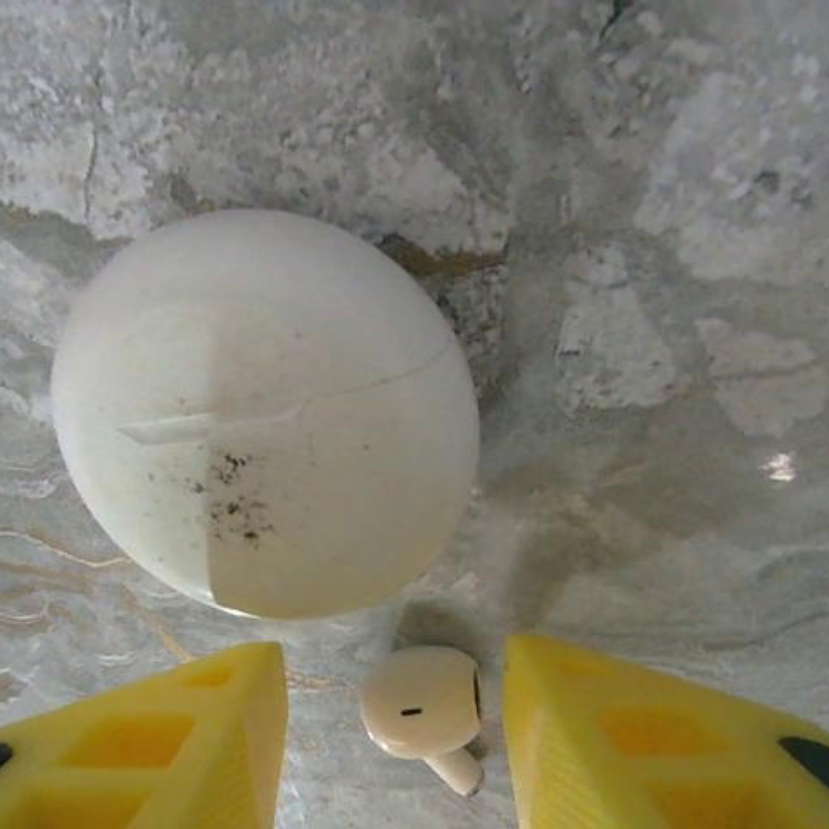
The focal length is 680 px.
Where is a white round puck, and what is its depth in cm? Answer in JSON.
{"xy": [265, 411], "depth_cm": 6.6}
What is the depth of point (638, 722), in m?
0.07
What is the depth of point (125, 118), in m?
0.08
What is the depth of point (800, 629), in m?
0.09
